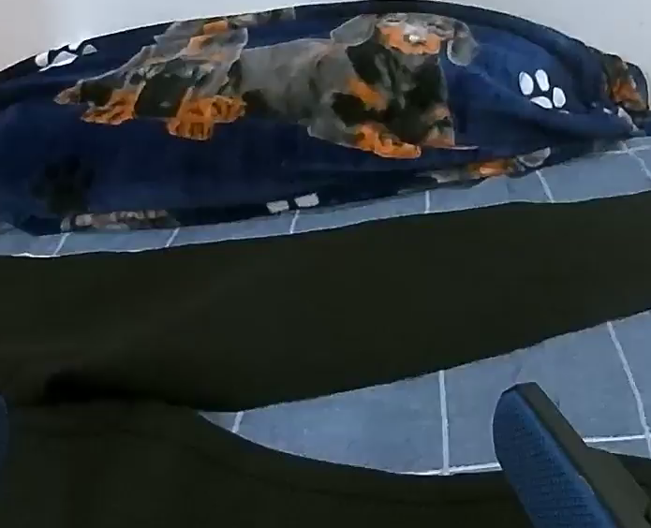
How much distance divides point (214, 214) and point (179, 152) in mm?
68

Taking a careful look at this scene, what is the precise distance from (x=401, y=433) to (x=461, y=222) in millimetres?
221

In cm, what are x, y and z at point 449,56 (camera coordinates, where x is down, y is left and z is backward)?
(-19.5, -12.2, -51.9)

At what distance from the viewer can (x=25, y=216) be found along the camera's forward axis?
0.553 metres

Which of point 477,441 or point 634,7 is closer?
point 477,441

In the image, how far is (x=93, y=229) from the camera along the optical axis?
21.66 inches

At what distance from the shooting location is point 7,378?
1.159 ft

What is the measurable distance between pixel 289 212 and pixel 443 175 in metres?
0.148

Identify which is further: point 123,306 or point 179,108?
point 179,108

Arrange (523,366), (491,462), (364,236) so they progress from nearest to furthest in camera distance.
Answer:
1. (491,462)
2. (523,366)
3. (364,236)

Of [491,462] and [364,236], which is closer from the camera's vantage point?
[491,462]

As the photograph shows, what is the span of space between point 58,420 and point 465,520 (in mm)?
239

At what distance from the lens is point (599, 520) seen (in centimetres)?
7.4

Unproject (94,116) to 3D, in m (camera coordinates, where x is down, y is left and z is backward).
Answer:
(-0.148, 0.233, -0.537)

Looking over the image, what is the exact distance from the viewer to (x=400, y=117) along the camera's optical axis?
1.665ft

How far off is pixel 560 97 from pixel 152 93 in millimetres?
427

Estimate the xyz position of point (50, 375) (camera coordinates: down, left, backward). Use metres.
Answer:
(0.075, 0.175, -0.338)

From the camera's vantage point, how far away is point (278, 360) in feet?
1.203

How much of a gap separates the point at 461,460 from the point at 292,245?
0.801ft

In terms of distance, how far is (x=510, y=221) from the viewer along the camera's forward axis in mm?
473

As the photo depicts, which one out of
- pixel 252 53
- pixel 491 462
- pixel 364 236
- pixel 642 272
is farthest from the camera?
pixel 252 53

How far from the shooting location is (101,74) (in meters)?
0.579

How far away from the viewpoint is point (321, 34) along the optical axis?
0.556 meters
